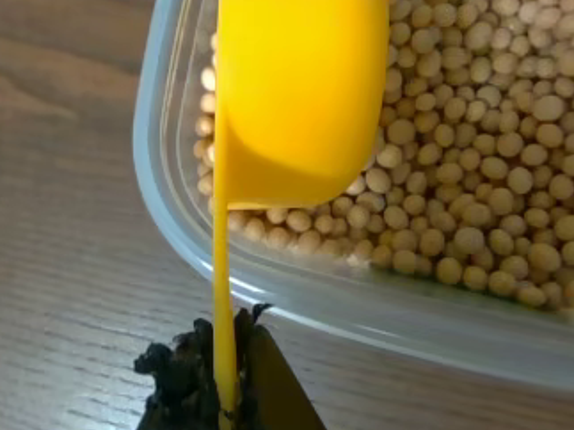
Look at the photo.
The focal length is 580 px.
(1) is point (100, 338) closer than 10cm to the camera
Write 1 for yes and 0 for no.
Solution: 0
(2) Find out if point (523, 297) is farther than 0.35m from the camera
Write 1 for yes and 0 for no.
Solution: 0
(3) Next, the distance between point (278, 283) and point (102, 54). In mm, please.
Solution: 130
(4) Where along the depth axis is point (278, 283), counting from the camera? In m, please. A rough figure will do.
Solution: 0.13
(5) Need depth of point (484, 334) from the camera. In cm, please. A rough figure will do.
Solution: 13
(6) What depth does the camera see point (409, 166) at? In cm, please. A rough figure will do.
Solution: 16
